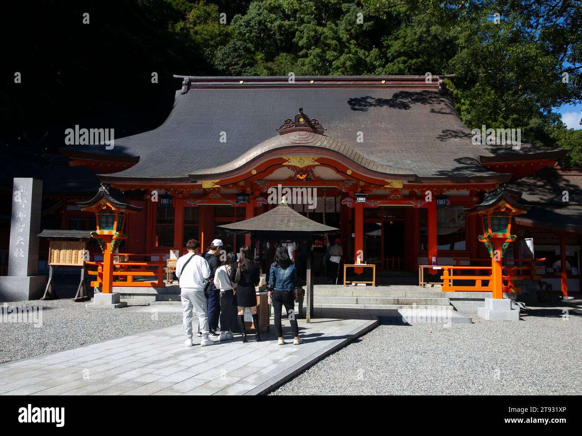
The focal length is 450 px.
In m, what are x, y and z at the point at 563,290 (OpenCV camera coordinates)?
(8.50, 2.27, 13.87)

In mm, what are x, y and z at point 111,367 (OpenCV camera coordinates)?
(-2115, 1758, 5244)

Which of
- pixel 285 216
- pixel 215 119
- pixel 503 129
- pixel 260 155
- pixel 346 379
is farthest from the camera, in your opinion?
pixel 503 129

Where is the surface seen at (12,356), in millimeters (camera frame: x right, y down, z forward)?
(-3732, 1860, 5971)

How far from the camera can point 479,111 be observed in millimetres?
19572

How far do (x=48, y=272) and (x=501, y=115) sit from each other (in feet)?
73.7

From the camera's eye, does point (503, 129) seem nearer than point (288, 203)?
No

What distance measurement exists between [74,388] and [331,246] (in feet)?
30.4

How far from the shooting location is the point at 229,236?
51.6 ft

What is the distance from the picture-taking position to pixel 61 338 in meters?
7.34

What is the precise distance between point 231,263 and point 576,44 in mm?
13160

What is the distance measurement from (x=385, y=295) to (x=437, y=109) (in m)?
10.3

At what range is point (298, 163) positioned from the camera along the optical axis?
1227 cm

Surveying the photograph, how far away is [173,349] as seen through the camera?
6.29 metres

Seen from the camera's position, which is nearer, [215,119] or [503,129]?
[215,119]

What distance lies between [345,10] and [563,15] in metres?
18.7

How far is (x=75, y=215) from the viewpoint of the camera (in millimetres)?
17491

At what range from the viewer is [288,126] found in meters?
12.8

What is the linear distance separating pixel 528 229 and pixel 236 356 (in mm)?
13680

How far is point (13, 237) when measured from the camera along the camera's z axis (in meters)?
11.8

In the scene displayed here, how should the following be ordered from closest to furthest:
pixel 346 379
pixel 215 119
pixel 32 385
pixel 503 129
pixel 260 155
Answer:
pixel 32 385, pixel 346 379, pixel 260 155, pixel 215 119, pixel 503 129

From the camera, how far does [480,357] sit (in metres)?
6.57
